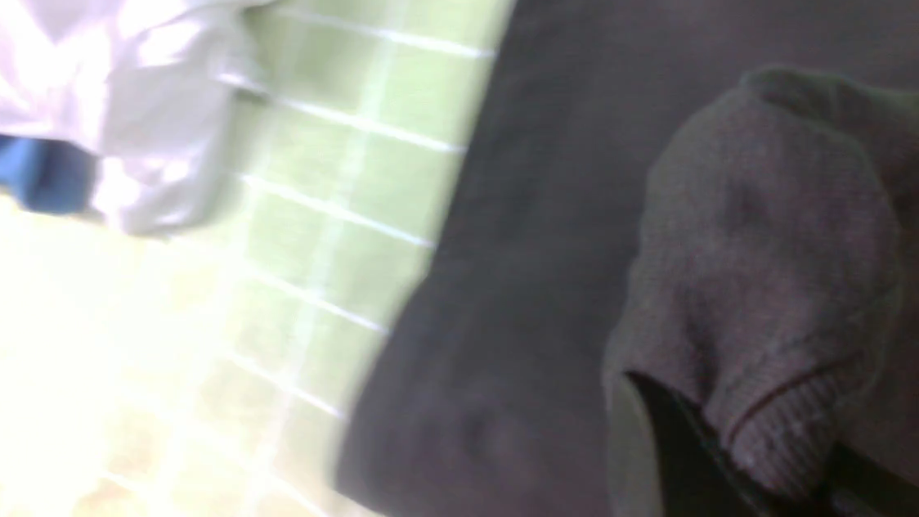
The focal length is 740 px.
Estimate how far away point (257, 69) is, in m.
0.337
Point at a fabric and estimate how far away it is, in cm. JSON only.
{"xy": [655, 11], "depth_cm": 24.1}
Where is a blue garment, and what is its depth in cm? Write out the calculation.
Position in the image: (45, 170)
Edge pixels: (13, 196), (19, 137)
Span in the image = √((19 − 13)² + (196 − 137)²) = 59 px
Real span ≈ 3.0 cm
Distance from the camera = focal length × real span ÷ span in the image = 740 × 3.0 ÷ 59 = 37.6 cm
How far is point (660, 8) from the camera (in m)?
0.241
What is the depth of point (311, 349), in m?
0.309
